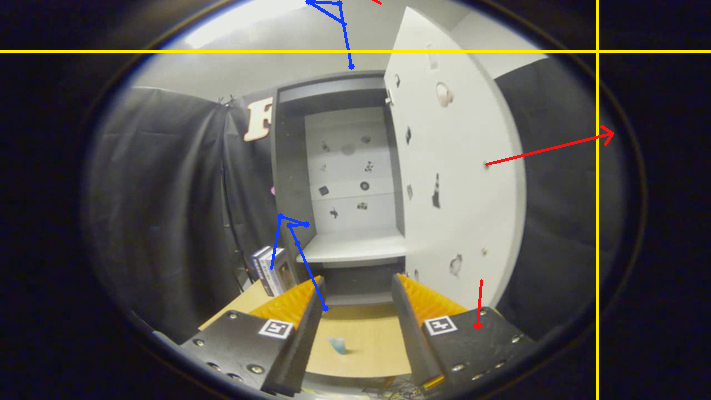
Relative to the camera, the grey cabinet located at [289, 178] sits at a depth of 52.1 centimetres.
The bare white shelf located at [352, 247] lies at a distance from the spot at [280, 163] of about 36.0 centimetres.
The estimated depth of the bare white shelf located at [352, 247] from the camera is 55.9 centimetres.
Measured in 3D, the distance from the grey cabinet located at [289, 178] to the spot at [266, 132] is 57.3 centimetres.
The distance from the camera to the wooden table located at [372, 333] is 46.1 centimetres.
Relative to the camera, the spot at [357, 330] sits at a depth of 48.3 centimetres.
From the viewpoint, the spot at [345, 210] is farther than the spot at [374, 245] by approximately 19.9 centimetres.
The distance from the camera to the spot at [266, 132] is 83.9 centimetres.
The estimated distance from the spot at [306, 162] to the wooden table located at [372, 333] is 78.6 centimetres.
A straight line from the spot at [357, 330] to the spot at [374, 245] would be 35.6 centimetres long.
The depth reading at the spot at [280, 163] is 45.4 centimetres.
